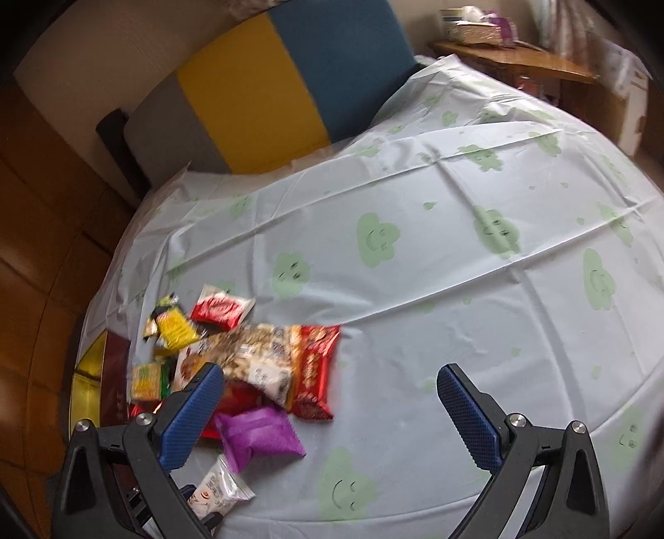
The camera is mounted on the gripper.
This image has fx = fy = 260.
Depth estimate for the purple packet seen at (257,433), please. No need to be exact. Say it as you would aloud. seventeen centimetres
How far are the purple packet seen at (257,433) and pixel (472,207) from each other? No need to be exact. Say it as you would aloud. twenty-nine centimetres
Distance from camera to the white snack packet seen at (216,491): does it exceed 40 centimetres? no
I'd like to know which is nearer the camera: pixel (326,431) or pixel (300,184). pixel (326,431)
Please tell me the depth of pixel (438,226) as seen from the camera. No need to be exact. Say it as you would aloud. twenty-three centimetres
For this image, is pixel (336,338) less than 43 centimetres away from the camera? yes
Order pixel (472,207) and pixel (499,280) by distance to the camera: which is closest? pixel (499,280)
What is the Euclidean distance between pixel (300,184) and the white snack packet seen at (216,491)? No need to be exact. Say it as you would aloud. thirty-nine centimetres
